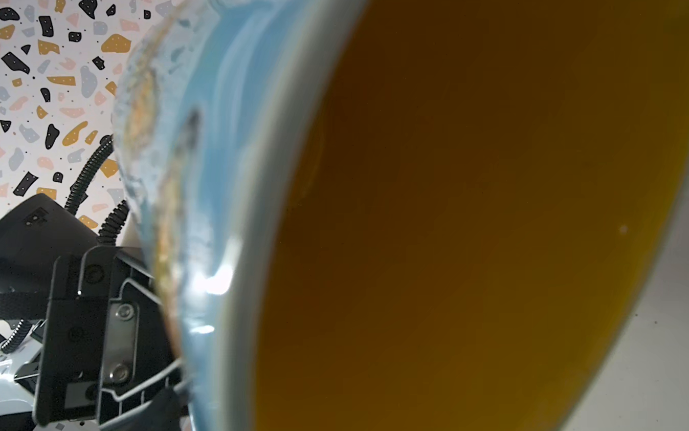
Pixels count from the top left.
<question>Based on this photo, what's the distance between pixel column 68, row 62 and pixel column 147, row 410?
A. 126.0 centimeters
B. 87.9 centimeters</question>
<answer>B. 87.9 centimeters</answer>
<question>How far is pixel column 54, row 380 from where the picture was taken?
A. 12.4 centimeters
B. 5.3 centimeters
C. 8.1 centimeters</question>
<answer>A. 12.4 centimeters</answer>
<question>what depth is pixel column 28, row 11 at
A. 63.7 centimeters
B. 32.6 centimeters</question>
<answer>A. 63.7 centimeters</answer>
